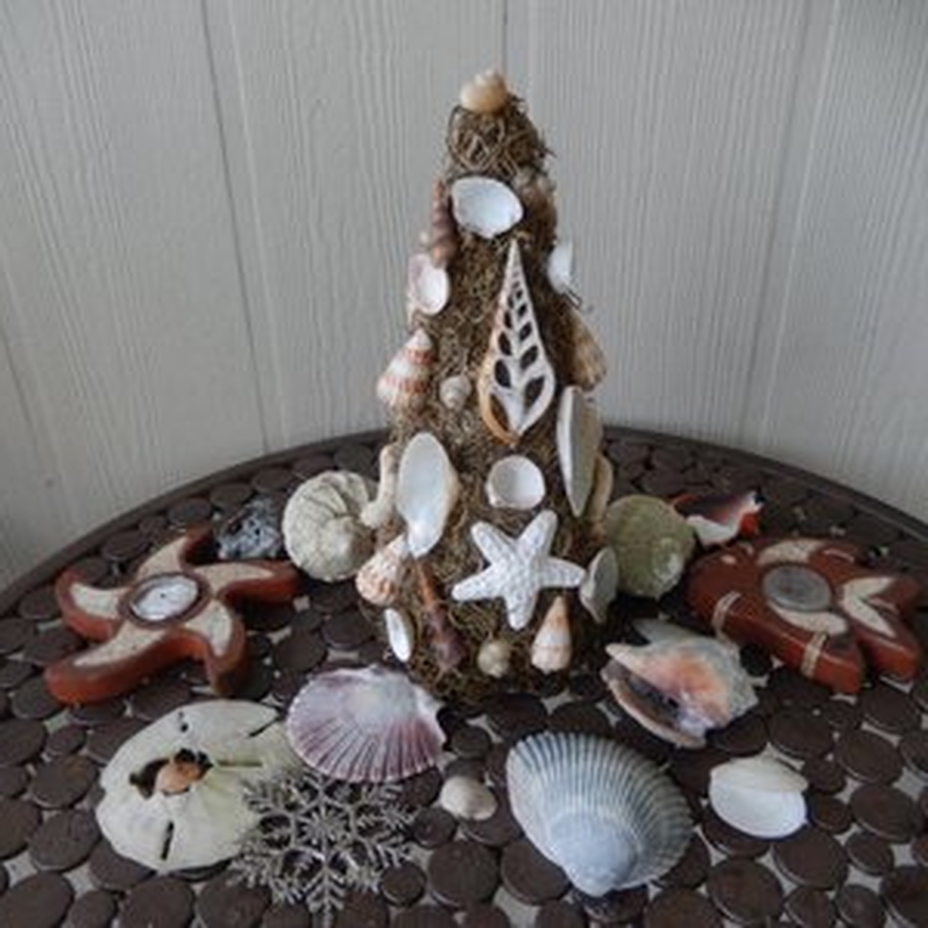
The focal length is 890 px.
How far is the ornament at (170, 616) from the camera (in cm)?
55.6
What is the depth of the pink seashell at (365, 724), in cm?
44.2
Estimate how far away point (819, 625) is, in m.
0.486
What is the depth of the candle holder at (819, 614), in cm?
49.9
